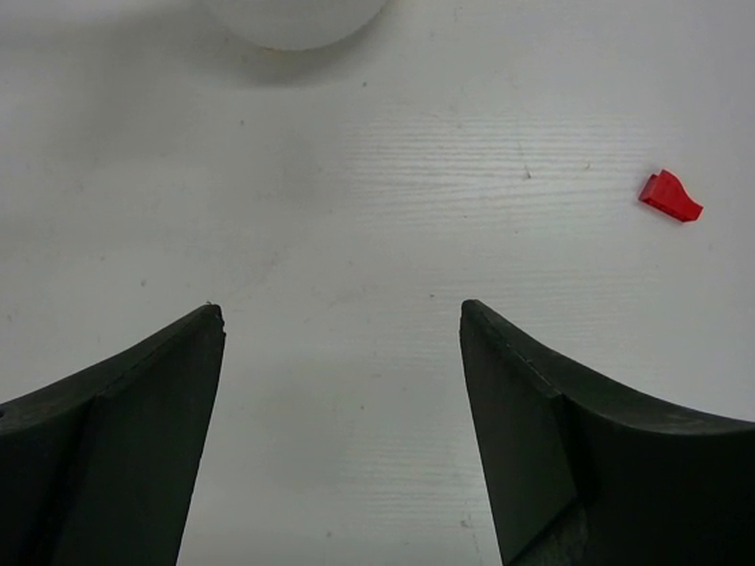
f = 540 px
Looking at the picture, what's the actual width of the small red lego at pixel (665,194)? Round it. 2 centimetres
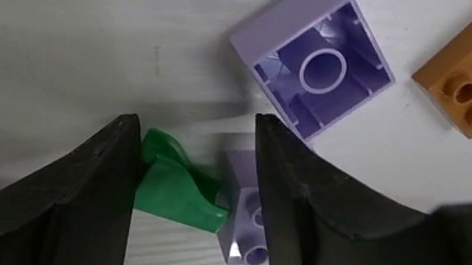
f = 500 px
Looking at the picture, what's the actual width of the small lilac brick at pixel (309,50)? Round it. 3 centimetres
